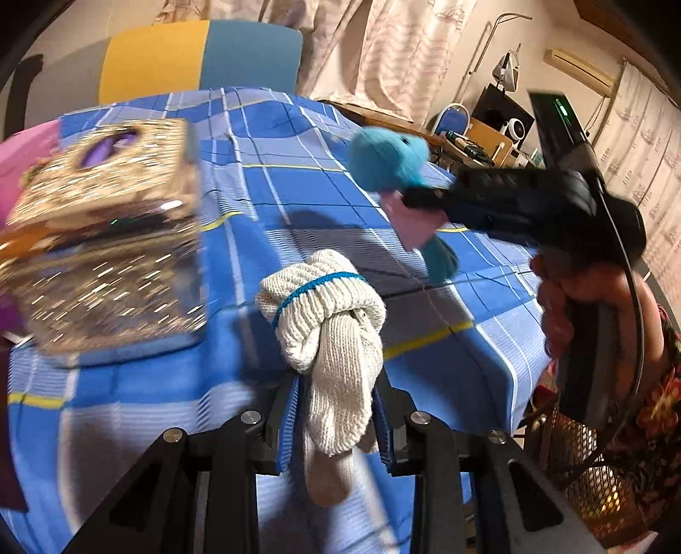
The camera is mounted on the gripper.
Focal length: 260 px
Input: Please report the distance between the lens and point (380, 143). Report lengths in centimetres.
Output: 17.8 centimetres
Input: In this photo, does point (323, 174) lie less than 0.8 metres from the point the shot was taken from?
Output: yep
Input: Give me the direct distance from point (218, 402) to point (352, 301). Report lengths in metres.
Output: 0.086 metres
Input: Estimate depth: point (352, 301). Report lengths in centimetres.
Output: 10.3 centimetres
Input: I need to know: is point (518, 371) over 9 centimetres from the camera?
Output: yep
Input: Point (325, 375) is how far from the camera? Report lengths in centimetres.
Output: 9.3 centimetres
